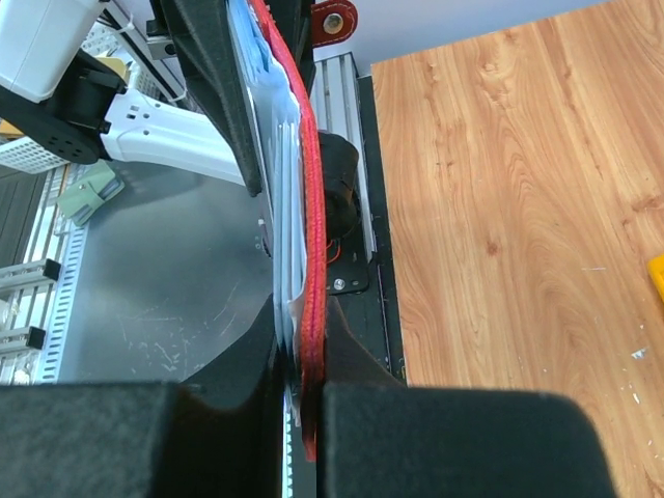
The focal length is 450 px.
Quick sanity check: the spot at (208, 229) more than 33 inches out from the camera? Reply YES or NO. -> NO
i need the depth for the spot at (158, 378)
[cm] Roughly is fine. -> About 57 centimeters from the camera.
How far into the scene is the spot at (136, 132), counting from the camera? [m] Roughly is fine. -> Looks like 0.44 meters.
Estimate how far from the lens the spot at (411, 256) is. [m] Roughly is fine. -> Depth: 0.54 meters.
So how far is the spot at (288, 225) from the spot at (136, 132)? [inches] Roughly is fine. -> That's roughly 16 inches.
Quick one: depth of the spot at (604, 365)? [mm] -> It's about 435 millimeters away.
